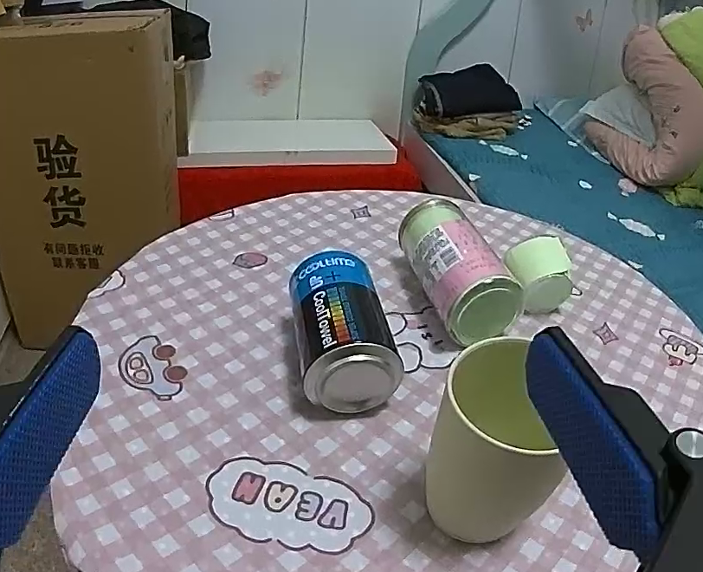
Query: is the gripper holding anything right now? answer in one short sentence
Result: no, the gripper is open and isn't holding anything.
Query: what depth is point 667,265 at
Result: approximately 111.4 cm
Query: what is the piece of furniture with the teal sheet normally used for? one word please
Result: sleeping
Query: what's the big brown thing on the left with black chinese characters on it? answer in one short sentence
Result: it's a cardboard box.
